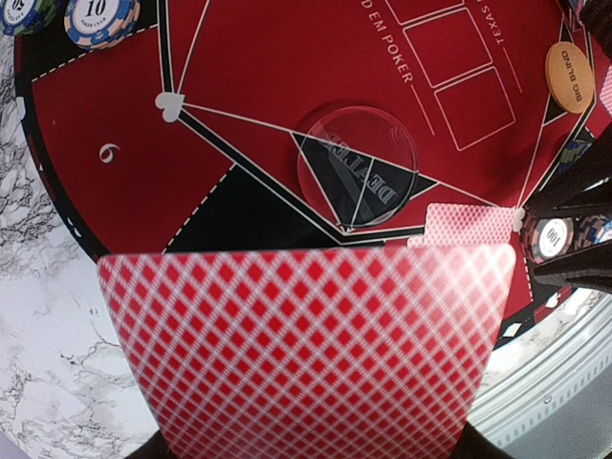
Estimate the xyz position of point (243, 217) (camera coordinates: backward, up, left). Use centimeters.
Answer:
(-16.3, 0.9, 3.5)

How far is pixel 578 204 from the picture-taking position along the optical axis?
12.9 cm

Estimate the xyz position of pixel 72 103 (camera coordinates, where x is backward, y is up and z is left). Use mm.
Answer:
(-135, 73, 133)

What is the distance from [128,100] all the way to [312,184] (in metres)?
0.106

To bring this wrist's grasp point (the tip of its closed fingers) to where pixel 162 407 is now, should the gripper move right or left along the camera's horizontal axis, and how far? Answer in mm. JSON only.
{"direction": "left", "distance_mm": 29}

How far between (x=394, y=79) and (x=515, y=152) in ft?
0.284

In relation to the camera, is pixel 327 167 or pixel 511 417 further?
pixel 511 417

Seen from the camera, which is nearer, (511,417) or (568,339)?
(568,339)

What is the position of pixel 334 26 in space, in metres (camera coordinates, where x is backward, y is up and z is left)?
(-0.137, 0.104, -0.011)

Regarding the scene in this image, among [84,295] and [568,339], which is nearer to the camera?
[84,295]

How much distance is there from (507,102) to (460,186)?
60mm

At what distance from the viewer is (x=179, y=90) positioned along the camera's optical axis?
14.0cm

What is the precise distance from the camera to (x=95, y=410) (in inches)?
8.04

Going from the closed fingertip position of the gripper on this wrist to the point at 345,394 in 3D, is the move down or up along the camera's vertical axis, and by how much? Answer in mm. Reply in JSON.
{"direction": "up", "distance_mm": 27}

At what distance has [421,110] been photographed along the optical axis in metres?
0.152

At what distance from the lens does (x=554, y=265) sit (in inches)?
4.63

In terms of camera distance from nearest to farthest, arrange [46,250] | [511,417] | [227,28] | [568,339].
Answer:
1. [227,28]
2. [46,250]
3. [568,339]
4. [511,417]

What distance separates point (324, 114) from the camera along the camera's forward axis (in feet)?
0.492

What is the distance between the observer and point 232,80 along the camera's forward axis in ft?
0.465

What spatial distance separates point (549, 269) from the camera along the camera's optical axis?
0.394 feet

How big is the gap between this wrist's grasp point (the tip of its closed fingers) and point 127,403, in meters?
0.198

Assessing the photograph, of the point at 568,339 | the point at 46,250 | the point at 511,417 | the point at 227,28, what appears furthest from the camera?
the point at 511,417

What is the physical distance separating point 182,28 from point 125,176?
8.3cm

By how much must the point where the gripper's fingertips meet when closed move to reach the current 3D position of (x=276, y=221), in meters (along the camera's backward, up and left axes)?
(-0.072, 0.061, 0.019)

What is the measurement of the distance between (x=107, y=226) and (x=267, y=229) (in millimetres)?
93

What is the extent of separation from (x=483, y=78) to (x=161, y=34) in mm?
174

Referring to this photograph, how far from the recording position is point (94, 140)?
143mm
